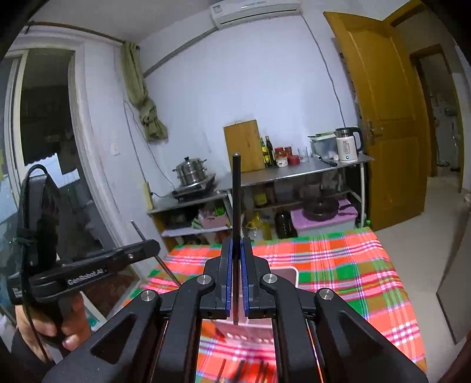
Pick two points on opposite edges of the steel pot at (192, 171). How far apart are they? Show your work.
Real size: about 25.5 cm
Edge pixels: (175, 171), (205, 171)
Size in pixels = 205 - 175 = 30 px
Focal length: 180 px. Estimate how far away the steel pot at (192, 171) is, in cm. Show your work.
Distance = focal length * real size / size in pixels = 180 * 25.5 / 30 = 153.0 cm
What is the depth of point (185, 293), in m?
0.068
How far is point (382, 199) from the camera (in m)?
1.148
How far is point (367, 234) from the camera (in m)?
0.444
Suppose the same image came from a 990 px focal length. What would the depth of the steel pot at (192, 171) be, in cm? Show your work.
Distance = focal length * real size / size in pixels = 990 * 25.5 / 30 = 841.5 cm
